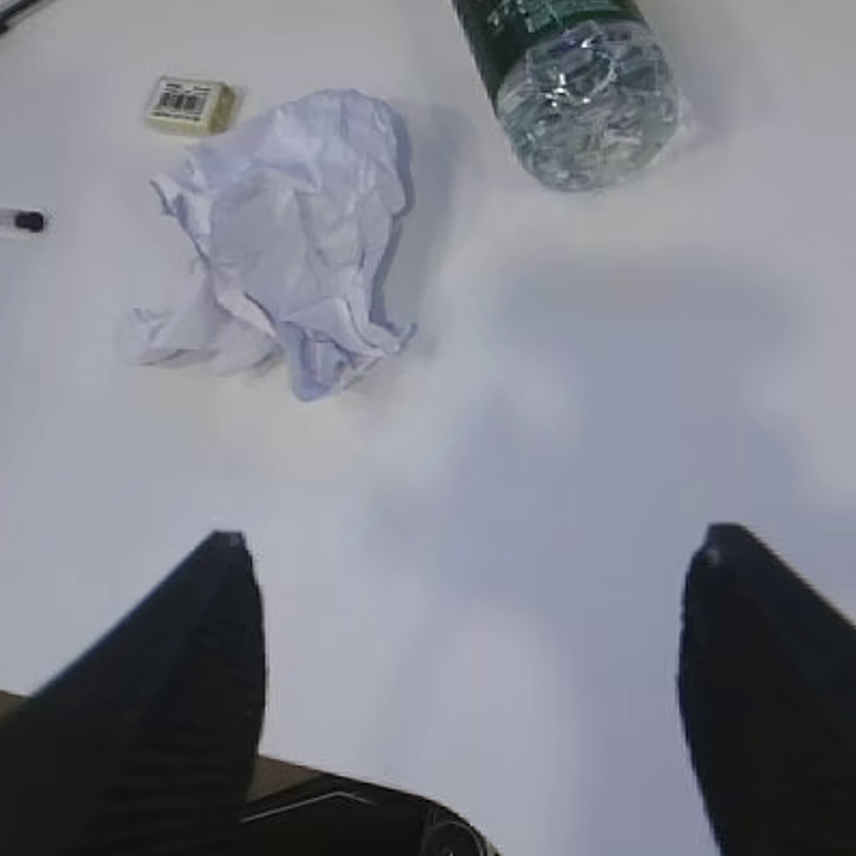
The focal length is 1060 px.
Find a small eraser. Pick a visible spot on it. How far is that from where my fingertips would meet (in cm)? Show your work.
Where the fingertips would meet: pixel (464, 559), depth ≈ 12.1 cm
Small eraser: pixel (188, 104), depth ≈ 43.9 cm
Forward = object depth - fingertip depth = 43.9 - 12.1 = 31.8 cm
Right of the fingertips ≈ -11.7 cm
Down from the fingertips ≈ -12.2 cm
Distance = sqrt(forward^2 + right^2 + down^2) = sqrt(31.8^2 + (-11.7)^2 + (-12.2)^2) = 36.0 cm
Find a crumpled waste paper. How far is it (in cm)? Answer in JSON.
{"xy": [292, 238], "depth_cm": 35.3}
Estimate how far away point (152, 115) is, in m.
0.44
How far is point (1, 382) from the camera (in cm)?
43.5
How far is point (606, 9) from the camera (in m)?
0.34
